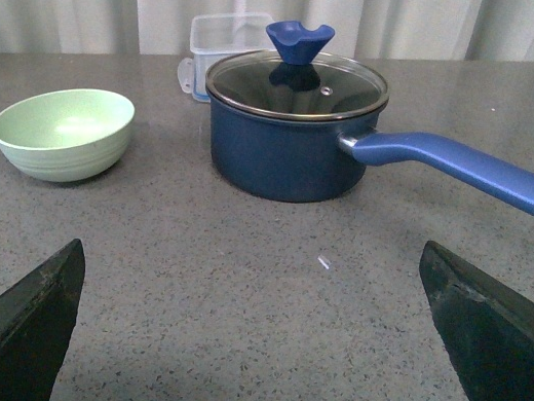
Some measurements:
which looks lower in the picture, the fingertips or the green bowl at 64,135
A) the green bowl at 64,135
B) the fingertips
B) the fingertips
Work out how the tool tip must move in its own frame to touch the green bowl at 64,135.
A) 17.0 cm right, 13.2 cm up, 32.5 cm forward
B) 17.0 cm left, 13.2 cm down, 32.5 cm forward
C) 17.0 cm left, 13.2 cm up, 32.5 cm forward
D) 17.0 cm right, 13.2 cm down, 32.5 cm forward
B) 17.0 cm left, 13.2 cm down, 32.5 cm forward
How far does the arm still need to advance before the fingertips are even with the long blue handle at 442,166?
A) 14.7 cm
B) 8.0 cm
A) 14.7 cm
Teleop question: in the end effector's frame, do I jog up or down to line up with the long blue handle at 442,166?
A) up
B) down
B) down
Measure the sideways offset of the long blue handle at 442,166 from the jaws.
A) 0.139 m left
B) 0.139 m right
B) 0.139 m right
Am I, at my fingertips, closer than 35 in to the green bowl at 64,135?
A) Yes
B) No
A) Yes
